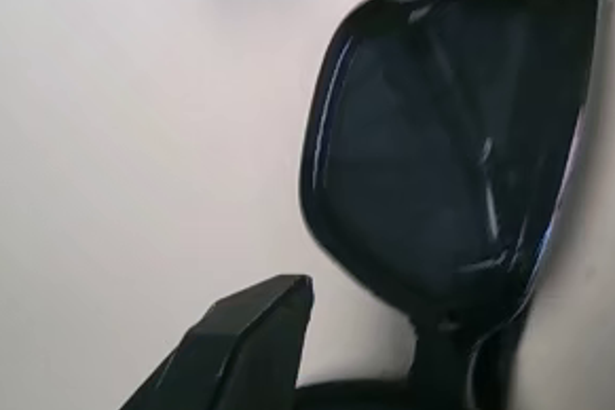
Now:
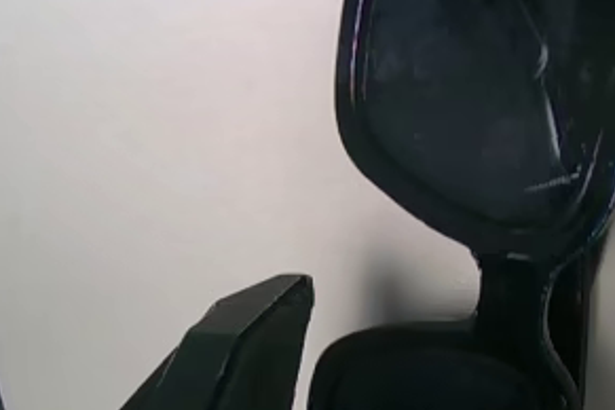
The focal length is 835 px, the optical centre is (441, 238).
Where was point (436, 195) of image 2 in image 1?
[375, 273]
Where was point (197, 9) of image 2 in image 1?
[176, 92]
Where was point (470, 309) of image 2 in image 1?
[405, 372]
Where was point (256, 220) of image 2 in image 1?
[215, 283]
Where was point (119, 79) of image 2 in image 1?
[100, 148]
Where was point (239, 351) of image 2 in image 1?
on the gripper
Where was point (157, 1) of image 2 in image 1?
[141, 82]
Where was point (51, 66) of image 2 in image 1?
[39, 133]
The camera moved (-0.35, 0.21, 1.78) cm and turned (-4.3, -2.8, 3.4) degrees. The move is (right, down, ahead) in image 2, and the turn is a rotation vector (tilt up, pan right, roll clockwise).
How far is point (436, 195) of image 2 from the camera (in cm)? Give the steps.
Match in image 1: (375, 273)
Lens distortion: small
With the camera's turn undone = (375, 273) rotated by (4.3, 2.8, -3.4) degrees = (416, 213)
Shift in x = 416 - 436 = -20 px
Pixels from centre = 416 - 441 = -25 px
Depth = (focal length * move right - pixels from centre * move ahead) / shift = (835 * (-0.35) - (-25) * 1.78) / (-20) = (-292.25 - (-44.5)) / (-20) = -247.75 / (-20) = 12.4 cm
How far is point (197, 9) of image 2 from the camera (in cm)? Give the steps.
Match in image 1: (176, 92)
Lens distortion: small
With the camera's turn undone = (176, 92) rotated by (4.3, 2.8, -3.4) degrees = (207, 44)
Shift in y = 44 - 9 = 35 px
Pixels from centre = 44 - 238 = -194 px
Depth = (focal length * move down - pixels from centre * move ahead) / shift = (835 * 0.21 - (-194) * 1.78) / 35 = (175.35 - (-345.32)) / 35 = 520.67 / 35 = 14.9 cm
